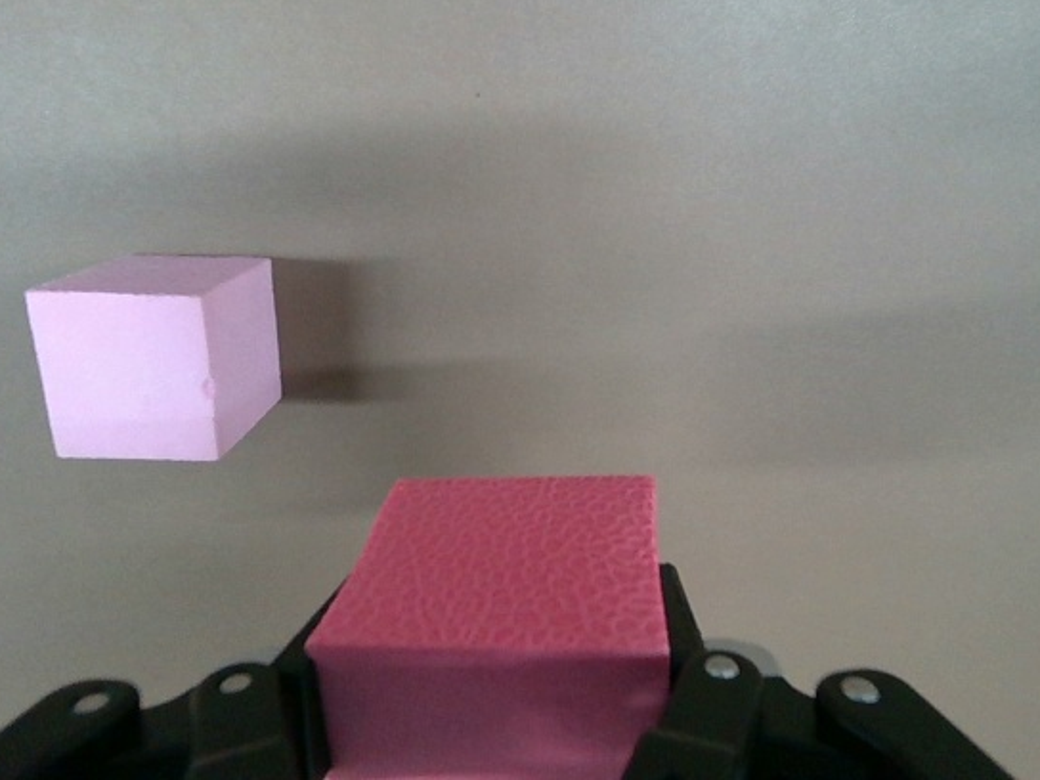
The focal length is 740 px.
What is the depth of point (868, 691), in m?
0.103
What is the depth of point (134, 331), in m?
0.243
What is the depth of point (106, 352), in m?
0.245
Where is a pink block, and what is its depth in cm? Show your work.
Location: (490, 645)
Edges: (318, 628), (664, 628)
Size in pixels = 664 - 318 = 346 px
Physical size ≈ 5.9 cm
Depth = focal length * physical size / size in pixels = 740 * 5.9 / 346 = 12.6 cm
